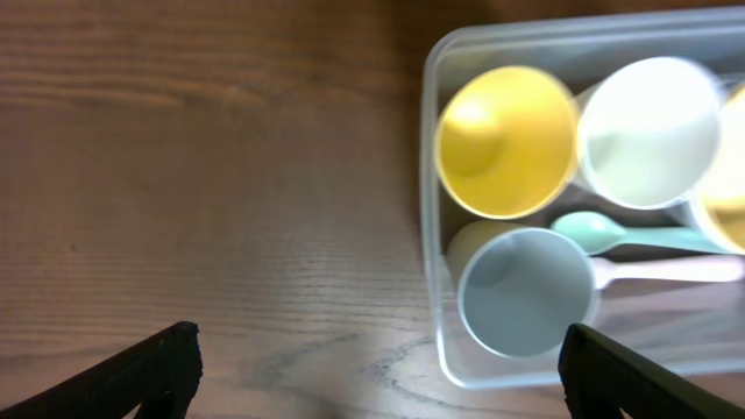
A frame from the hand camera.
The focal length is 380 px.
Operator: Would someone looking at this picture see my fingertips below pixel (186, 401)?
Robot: no
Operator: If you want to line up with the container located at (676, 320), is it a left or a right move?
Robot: right
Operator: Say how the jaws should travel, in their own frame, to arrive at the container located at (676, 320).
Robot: right 249 millimeters / down 146 millimeters / forward 167 millimeters
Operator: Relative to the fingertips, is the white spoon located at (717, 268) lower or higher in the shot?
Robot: higher
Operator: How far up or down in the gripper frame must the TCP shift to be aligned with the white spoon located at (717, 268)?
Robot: down 99 millimeters
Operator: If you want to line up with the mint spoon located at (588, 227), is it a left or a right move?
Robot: right
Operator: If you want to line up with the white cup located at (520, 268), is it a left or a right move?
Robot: right
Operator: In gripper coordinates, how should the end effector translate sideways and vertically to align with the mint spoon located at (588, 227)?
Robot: right 166 millimeters / down 69 millimeters
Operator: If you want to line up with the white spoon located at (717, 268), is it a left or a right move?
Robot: right
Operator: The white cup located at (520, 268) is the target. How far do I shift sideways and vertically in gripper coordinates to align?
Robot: right 106 millimeters / down 86 millimeters
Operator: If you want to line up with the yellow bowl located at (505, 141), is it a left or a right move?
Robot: right
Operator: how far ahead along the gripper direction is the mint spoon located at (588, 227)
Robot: approx. 187 millimeters
